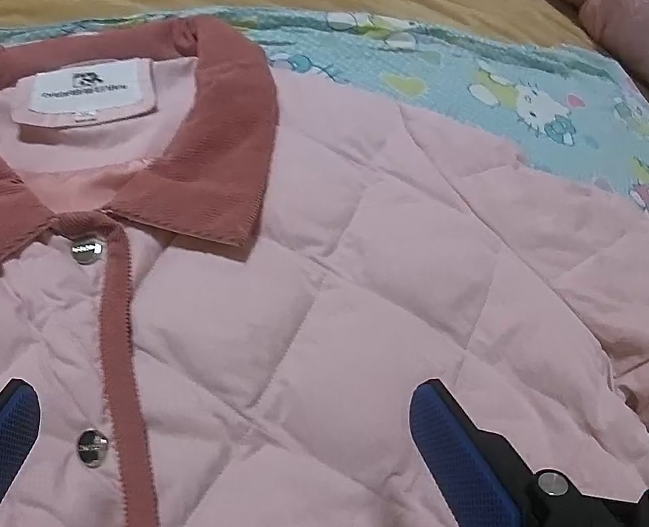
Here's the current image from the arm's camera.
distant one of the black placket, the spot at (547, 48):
Not in view.
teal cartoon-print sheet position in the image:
(504, 80)
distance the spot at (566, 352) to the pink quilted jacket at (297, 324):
13.5 centimetres.
